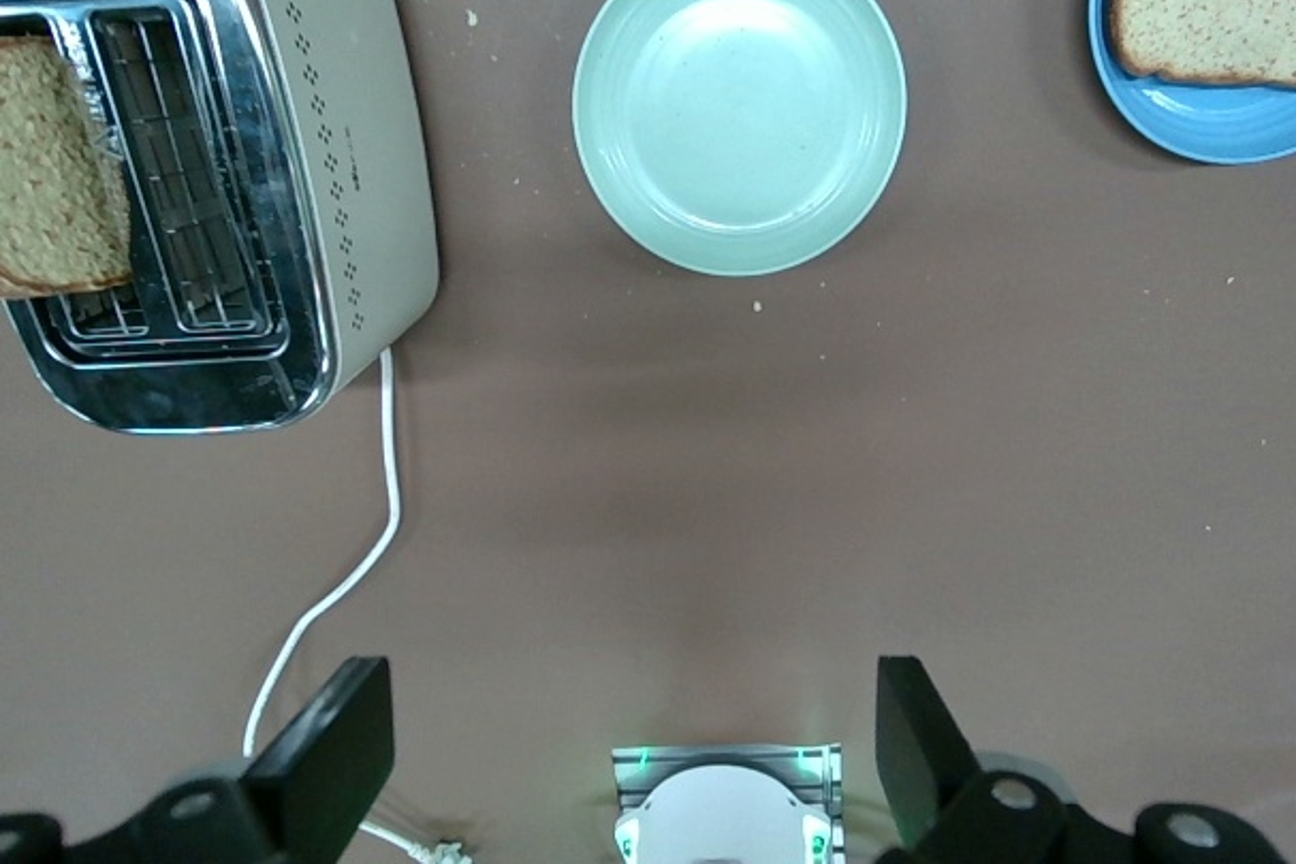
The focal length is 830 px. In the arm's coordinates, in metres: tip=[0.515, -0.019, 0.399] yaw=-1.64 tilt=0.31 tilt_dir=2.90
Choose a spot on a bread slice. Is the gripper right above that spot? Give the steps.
Bread slice: pixel (65, 197)
Where the gripper would land: (705, 218)
Offset right in the picture: about -0.278 m
Offset up in the picture: about 0.054 m
Picture right, in the arm's axes = (cos(yaw), sin(yaw)) = (cos(-1.64), sin(-1.64)) = (-0.069, -0.998)
Picture up, in the arm's axes = (-sin(yaw), cos(yaw)) = (0.998, -0.069)
Move = offset right * picture right + offset up * picture up = -0.278 * (-0.069, -0.998) + 0.054 * (0.998, -0.069) = (0.073, 0.274) m
Goal = tip + move = (0.515, -0.019) + (0.073, 0.274) = (0.588, 0.255) m
Distance to move = sqrt(0.073^2 + 0.274^2) = 0.284 m
Lined up (within 0.02 m)? 0.284 >= 0.02, so no
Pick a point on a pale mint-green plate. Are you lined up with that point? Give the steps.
Pale mint-green plate: pixel (737, 80)
Where the gripper would land: (705, 218)
Offset right in the picture: about 0.020 m
Offset up in the picture: about 0.085 m
Picture right, in the arm's axes = (cos(yaw), sin(yaw)) = (cos(-1.64), sin(-1.64)) = (-0.069, -0.998)
Picture up, in the arm's axes = (-sin(yaw), cos(yaw)) = (0.998, -0.069)
Move = offset right * picture right + offset up * picture up = 0.020 * (-0.069, -0.998) + 0.085 * (0.998, -0.069) = (0.083, -0.026) m
Goal = tip + move = (0.515, -0.019) + (0.083, -0.026) = (0.598, -0.045) m
Distance to move = sqrt(0.083^2 + (-0.026)^2) = 0.087 m
Lined up (within 0.02 m)? 0.087 >= 0.02, so no
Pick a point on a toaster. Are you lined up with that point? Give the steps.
Toaster: pixel (225, 22)
Where the gripper would land: (705, 218)
Offset right in the picture: about -0.191 m
Offset up in the picture: about 0.124 m
Picture right, in the arm's axes = (cos(yaw), sin(yaw)) = (cos(-1.64), sin(-1.64)) = (-0.069, -0.998)
Picture up, in the arm's axes = (-sin(yaw), cos(yaw)) = (0.998, -0.069)
Move = offset right * picture right + offset up * picture up = -0.191 * (-0.069, -0.998) + 0.124 * (0.998, -0.069) = (0.137, 0.182) m
Goal = tip + move = (0.515, -0.019) + (0.137, 0.182) = (0.652, 0.163) m
Distance to move = sqrt(0.137^2 + 0.182^2) = 0.228 m
Lined up (within 0.02 m)? 0.228 >= 0.02, so no
